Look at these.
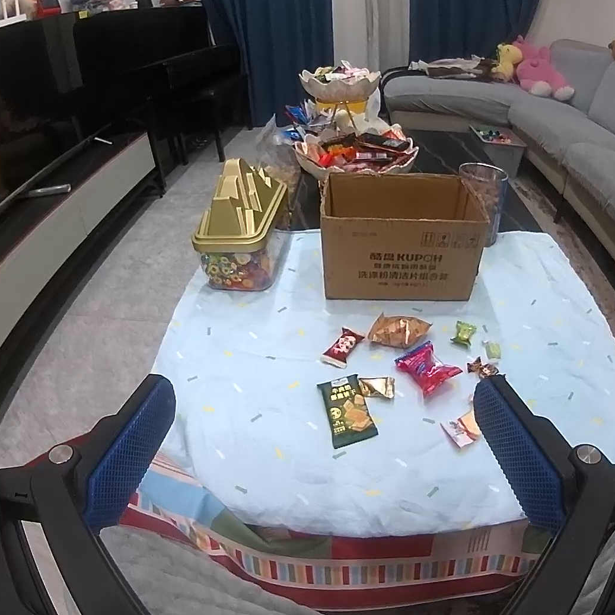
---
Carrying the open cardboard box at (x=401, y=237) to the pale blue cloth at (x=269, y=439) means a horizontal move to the left in the frame.
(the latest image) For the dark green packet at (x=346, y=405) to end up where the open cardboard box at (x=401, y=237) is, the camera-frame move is 7.6 cm right, 20.3 cm up and 7.1 cm forward.
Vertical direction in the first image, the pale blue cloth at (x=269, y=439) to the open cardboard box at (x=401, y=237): up.
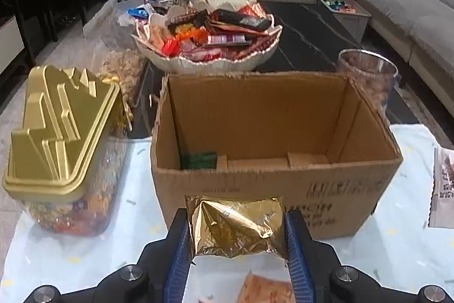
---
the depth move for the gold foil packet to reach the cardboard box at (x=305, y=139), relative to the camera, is farther
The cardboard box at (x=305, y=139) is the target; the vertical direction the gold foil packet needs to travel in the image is up.
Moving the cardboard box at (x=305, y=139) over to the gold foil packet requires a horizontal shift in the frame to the left.
